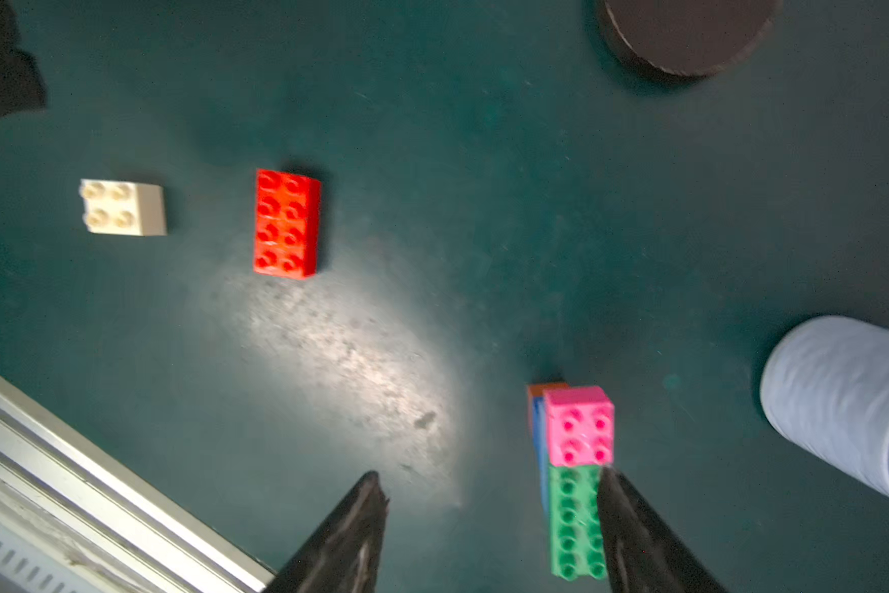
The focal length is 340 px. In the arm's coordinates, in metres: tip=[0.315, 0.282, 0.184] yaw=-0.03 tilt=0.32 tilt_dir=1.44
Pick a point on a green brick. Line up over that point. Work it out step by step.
Green brick: pixel (574, 537)
Where the gripper would land: (473, 335)
Error right in the picture ≈ 0.053 m
Error up in the picture ≈ -0.078 m
Picture right, in the arm's axes = (cos(yaw), sin(yaw)) = (cos(-0.03), sin(-0.03)) = (1.000, -0.030)
Picture up, in the arm's axes = (-sin(yaw), cos(yaw)) = (0.030, 1.000)
Move = error right × picture right + error up × picture up = 0.053 × (1.000, -0.030) + (-0.078) × (0.030, 1.000) = (0.051, -0.080) m
Goal = tip + move = (0.315, 0.282) + (0.051, -0.080) = (0.366, 0.202) m
Length of the move = √(0.051² + (-0.080)²) = 0.095 m
Lined up before moving (within 0.02 m)? 0.095 ≥ 0.02, so no
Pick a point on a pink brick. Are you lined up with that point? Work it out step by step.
Pink brick: pixel (578, 408)
Where the gripper would land: (473, 335)
Error right in the picture ≈ 0.053 m
Error up in the picture ≈ -0.013 m
Picture right, in the arm's axes = (cos(yaw), sin(yaw)) = (cos(-0.03), sin(-0.03)) = (1.000, -0.030)
Picture up, in the arm's axes = (-sin(yaw), cos(yaw)) = (0.030, 1.000)
Move = error right × picture right + error up × picture up = 0.053 × (1.000, -0.030) + (-0.013) × (0.030, 1.000) = (0.053, -0.015) m
Goal = tip + move = (0.315, 0.282) + (0.053, -0.015) = (0.368, 0.267) m
Length of the move = √(0.053² + (-0.015)²) = 0.055 m
Lined up (within 0.02 m)? 0.055 ≥ 0.02, so no
